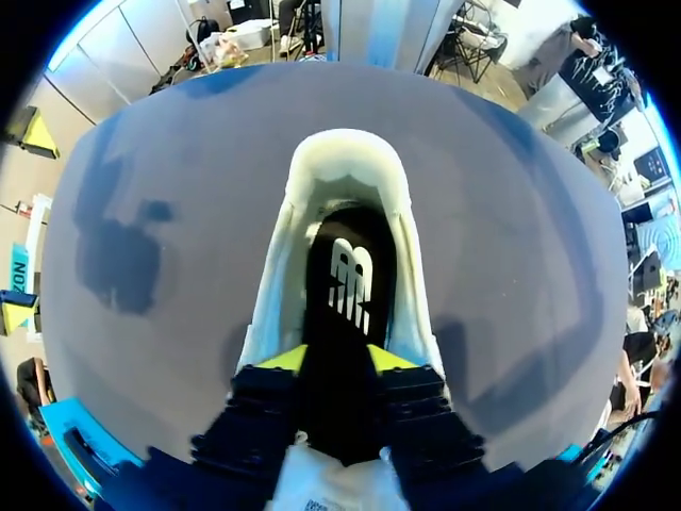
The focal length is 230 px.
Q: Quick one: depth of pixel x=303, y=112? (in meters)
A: Approx. 0.208 meters.
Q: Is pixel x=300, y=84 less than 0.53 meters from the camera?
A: Yes.
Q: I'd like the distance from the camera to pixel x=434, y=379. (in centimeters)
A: Approx. 7.7 centimeters.
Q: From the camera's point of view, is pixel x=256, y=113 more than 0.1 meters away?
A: Yes.
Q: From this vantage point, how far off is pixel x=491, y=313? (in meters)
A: Approx. 0.181 meters.
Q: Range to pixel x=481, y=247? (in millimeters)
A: Approx. 190 millimeters.
